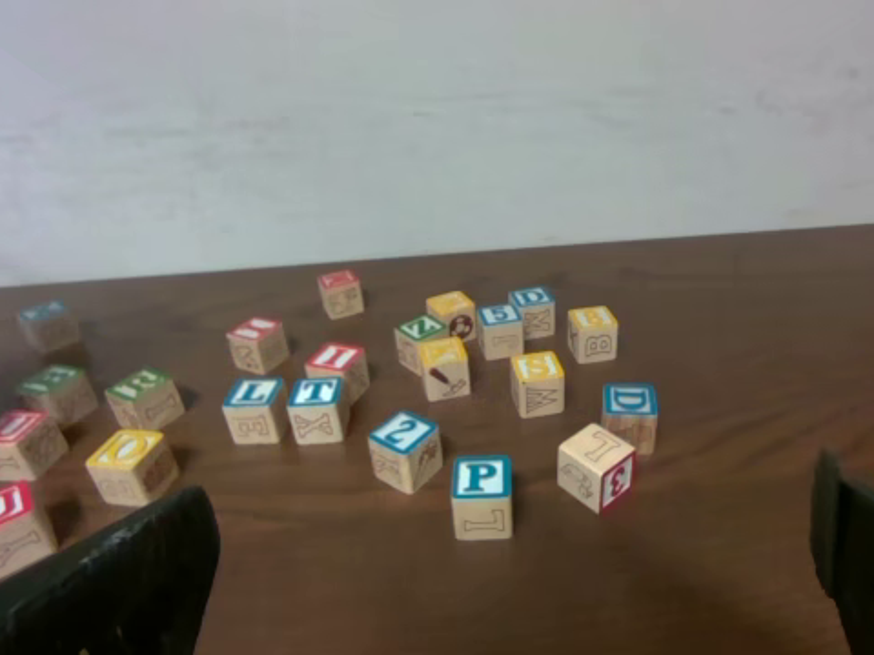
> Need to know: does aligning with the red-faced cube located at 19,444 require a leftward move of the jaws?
Yes
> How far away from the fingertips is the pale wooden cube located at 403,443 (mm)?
239
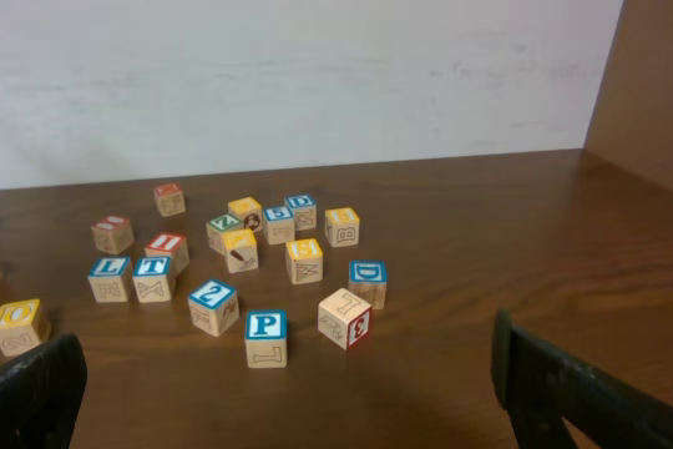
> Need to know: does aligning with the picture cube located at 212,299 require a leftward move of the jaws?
Yes
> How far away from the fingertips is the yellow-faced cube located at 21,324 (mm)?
300
